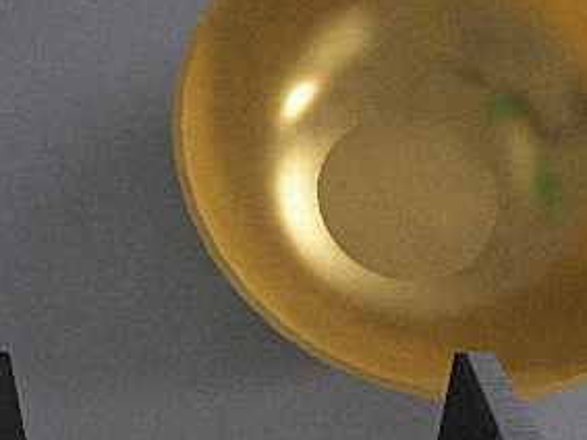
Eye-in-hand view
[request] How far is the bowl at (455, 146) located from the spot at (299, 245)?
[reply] About 7.6 cm, straight-line.
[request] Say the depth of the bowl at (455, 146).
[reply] I'd estimate 29.9 cm.
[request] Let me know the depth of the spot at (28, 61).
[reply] It's about 30.1 cm away.
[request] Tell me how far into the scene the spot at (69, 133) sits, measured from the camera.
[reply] Roughly 29.1 cm.
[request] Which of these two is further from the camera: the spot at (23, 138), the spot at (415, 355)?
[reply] The spot at (23, 138), I'd say.
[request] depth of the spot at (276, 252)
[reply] I'd estimate 26.5 cm.
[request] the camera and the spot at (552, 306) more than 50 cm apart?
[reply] no
